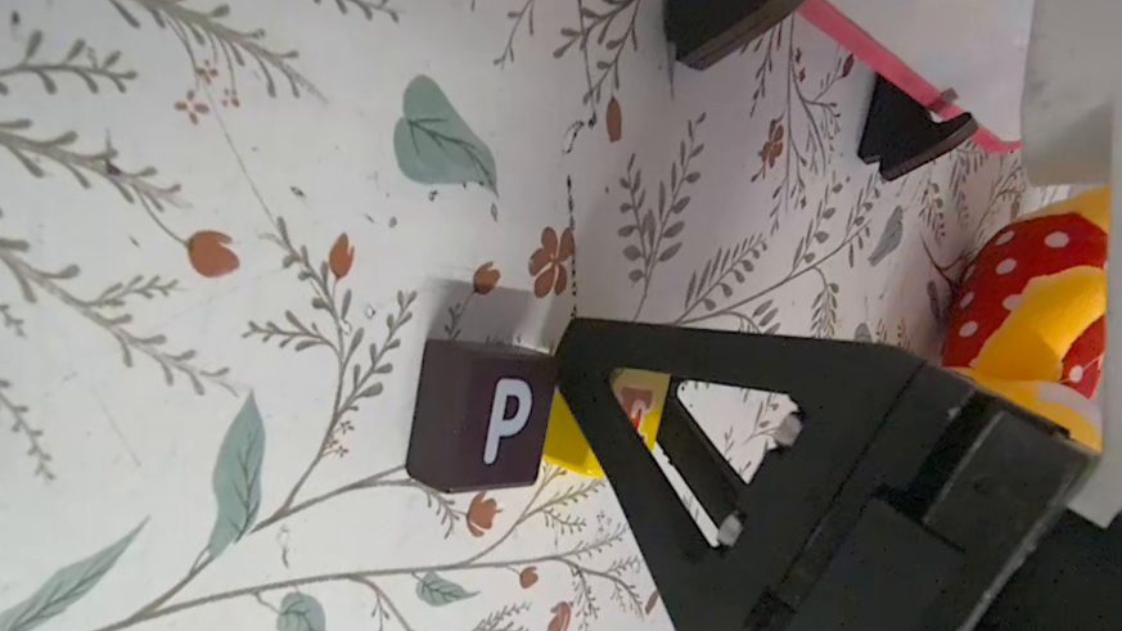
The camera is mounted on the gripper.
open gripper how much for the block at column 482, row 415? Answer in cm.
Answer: Roughly 3.0 centimeters
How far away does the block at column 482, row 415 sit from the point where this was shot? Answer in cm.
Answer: Roughly 18.3 centimeters
